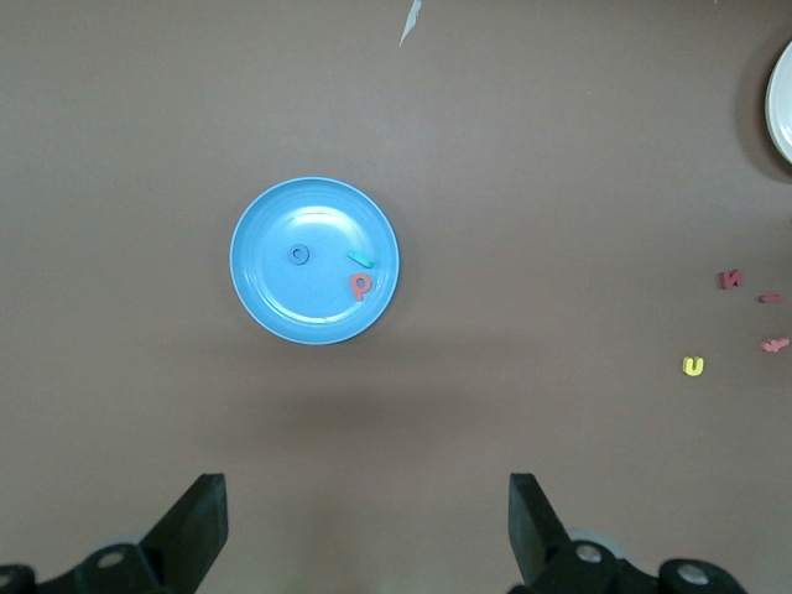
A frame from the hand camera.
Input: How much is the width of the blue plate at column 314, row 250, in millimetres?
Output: Around 197 mm.
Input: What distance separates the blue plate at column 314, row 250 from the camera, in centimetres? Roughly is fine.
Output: Around 58 cm.
